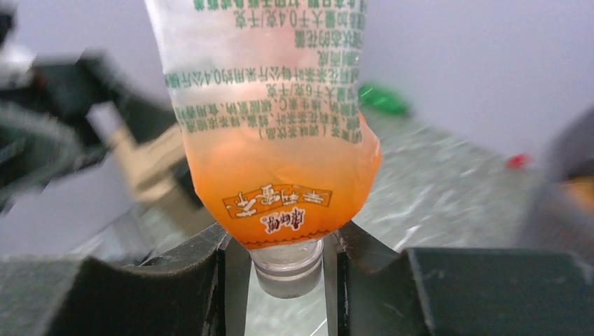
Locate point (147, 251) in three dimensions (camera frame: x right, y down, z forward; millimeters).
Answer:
(-349, 192, 680)

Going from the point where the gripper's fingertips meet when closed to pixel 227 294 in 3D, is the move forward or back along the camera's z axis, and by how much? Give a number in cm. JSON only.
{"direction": "back", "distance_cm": 6.2}

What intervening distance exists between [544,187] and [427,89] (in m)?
0.50

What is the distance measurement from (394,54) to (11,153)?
2.495 ft

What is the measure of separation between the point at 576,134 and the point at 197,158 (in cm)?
41.6

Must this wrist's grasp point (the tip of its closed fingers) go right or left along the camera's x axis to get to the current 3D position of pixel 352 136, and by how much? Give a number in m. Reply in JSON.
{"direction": "right", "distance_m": 0.018}

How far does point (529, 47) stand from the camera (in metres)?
0.53

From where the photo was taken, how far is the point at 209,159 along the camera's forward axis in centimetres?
7.1

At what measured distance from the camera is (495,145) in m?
0.68

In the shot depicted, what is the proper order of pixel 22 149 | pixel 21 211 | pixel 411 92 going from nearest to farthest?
pixel 22 149 → pixel 21 211 → pixel 411 92

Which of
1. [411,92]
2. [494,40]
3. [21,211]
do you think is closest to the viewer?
[494,40]

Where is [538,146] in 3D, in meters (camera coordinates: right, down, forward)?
(0.478, -0.040, 0.609)

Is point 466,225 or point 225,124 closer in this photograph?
point 225,124

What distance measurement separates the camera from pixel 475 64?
0.62 metres

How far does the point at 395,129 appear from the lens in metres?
0.80

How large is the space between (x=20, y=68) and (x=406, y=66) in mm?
728

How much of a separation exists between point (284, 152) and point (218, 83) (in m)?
0.02

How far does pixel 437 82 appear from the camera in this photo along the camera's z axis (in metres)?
0.71

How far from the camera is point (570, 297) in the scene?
1.20 inches

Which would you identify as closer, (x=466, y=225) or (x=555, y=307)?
(x=555, y=307)

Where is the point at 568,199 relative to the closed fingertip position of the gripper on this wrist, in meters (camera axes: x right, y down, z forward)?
(0.236, 0.009, 0.111)

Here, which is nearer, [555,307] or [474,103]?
[555,307]

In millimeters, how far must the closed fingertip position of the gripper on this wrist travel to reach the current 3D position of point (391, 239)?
488

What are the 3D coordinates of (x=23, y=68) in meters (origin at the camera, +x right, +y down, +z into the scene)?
(-0.234, -0.082, 0.252)

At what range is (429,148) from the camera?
731 millimetres

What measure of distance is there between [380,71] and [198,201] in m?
0.58

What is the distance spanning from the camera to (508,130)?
637mm
